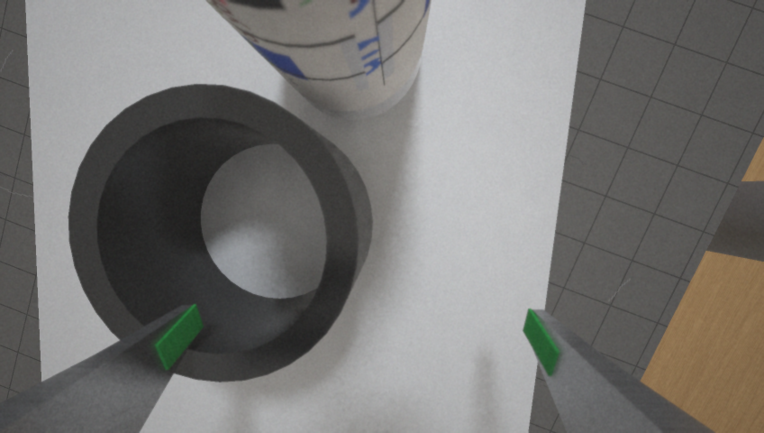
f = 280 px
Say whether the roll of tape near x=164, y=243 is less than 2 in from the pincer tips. no
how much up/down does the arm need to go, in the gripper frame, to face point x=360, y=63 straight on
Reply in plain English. Nudge it 3.0 in up.
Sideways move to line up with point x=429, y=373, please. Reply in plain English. I'd say 1.2 in to the right.
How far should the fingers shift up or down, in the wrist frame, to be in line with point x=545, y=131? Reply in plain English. Offset is 2.1 in up.
